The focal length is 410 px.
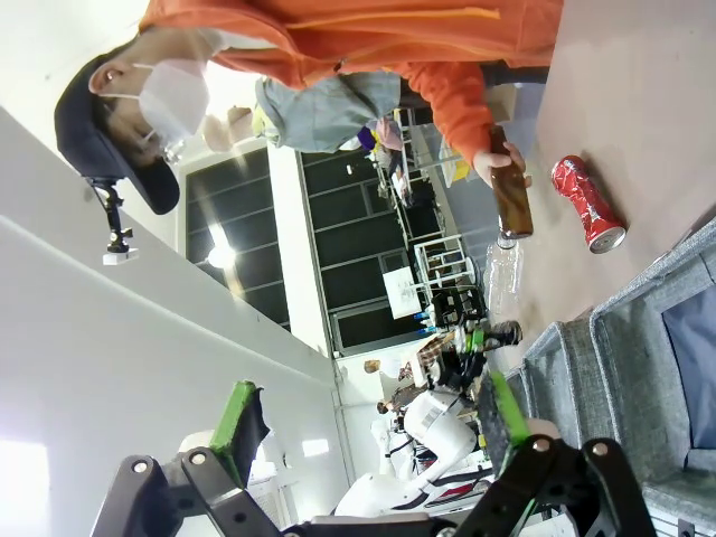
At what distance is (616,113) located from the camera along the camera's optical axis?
0.35 m

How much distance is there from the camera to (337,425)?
533.2 cm

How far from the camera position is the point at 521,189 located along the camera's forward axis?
61.7 cm

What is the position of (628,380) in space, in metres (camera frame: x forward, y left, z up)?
(0.370, -0.299, -0.117)

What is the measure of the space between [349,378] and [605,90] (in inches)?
215.36

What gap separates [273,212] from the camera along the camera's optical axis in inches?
237.92

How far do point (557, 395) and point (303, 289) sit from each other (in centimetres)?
516.5

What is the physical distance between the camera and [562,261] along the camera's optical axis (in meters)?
0.63

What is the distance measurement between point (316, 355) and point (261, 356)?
172.3 centimetres

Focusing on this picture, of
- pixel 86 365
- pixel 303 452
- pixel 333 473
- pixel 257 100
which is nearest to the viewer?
pixel 257 100

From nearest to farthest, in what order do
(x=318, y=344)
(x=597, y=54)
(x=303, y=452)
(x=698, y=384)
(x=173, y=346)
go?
1. (x=698, y=384)
2. (x=597, y=54)
3. (x=173, y=346)
4. (x=303, y=452)
5. (x=318, y=344)

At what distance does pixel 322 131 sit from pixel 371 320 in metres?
4.40

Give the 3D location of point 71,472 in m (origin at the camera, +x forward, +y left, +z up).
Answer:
(1.262, 1.221, -0.837)

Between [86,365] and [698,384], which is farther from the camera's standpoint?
[86,365]

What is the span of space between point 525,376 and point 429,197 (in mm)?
4748

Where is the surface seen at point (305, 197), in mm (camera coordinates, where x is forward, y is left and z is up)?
(6092, 805, 1196)

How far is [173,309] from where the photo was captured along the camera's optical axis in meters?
2.47

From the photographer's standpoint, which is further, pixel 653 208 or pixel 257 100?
pixel 257 100

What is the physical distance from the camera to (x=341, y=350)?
5.65 m

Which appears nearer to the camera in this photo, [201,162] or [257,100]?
[257,100]

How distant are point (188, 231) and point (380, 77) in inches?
226.32

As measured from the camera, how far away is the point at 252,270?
19.358 feet

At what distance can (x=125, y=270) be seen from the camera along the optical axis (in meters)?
2.07
